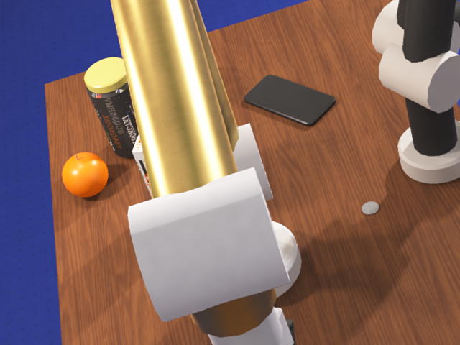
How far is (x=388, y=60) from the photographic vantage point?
139.1 cm

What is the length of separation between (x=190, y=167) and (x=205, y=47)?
390 millimetres

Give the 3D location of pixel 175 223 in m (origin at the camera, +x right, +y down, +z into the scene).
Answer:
(-0.041, 0.039, 0.815)

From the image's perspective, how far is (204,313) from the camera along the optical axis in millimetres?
858

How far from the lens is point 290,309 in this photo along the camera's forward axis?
1377 mm

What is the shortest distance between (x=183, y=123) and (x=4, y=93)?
7.525 ft

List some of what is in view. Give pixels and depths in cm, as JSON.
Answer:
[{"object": "phone", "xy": [290, 100], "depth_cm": 166.4}, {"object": "jar", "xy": [113, 103], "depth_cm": 159.0}]

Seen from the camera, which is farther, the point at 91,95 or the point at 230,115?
the point at 91,95

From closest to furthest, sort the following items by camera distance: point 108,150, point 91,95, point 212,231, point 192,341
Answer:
point 212,231, point 192,341, point 91,95, point 108,150

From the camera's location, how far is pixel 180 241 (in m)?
0.81

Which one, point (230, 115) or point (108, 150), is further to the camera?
point (108, 150)

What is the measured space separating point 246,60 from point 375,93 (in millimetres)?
250

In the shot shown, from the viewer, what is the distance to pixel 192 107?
2.946 ft

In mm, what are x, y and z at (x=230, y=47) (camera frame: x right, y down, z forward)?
(1, -212, 1816)

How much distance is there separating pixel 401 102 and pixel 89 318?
563 mm

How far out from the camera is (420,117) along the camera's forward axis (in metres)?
1.42

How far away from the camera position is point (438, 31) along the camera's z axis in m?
1.33

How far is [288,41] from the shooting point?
178.7cm
